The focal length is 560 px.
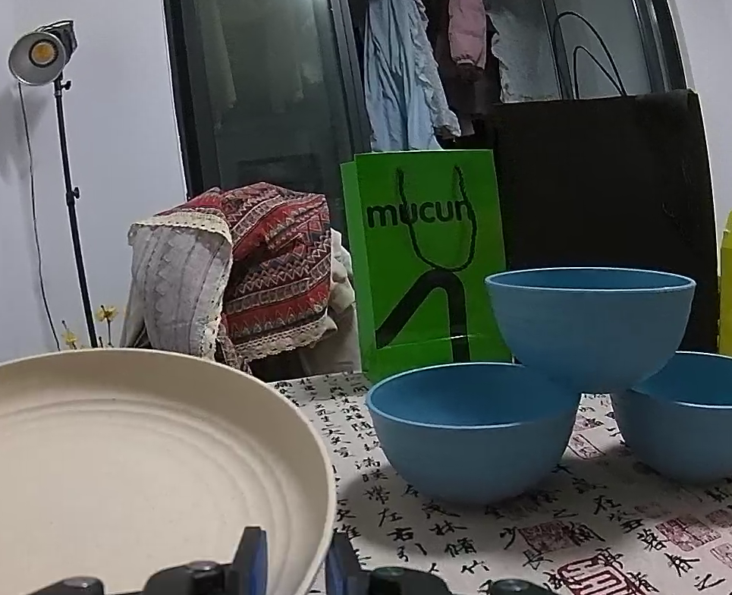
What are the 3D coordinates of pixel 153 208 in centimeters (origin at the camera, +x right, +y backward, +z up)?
(-76.2, -195.8, 34.9)

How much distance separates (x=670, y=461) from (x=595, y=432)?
0.425 feet

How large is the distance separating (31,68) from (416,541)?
6.059 feet

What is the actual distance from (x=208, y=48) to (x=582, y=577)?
90.59 inches

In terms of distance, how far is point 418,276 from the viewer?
2.189ft

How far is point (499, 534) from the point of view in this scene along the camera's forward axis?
331mm

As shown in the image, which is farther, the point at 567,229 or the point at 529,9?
the point at 529,9

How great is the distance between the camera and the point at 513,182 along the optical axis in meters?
0.675

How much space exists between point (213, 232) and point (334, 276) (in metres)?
0.298

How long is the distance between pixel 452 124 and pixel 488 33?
70.4 cm

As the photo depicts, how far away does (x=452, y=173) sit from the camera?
0.666 meters

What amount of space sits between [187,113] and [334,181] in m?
0.645

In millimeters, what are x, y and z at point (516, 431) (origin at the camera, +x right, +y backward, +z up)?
(92, -325, -77)

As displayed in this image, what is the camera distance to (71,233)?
1814 millimetres

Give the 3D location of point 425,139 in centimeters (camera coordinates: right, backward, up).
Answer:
(31.7, -282.1, 81.8)

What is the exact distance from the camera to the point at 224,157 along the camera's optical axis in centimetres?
216.9

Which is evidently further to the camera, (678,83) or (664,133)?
(678,83)

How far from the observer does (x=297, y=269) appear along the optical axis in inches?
48.47

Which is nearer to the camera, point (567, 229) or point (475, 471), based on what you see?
point (475, 471)

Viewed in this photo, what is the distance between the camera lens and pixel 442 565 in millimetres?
304

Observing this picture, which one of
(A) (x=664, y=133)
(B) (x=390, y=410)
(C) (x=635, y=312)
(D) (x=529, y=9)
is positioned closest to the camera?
(C) (x=635, y=312)

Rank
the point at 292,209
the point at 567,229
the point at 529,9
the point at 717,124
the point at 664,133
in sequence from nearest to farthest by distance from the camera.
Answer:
the point at 664,133 → the point at 567,229 → the point at 292,209 → the point at 717,124 → the point at 529,9

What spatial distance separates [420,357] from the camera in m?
0.679
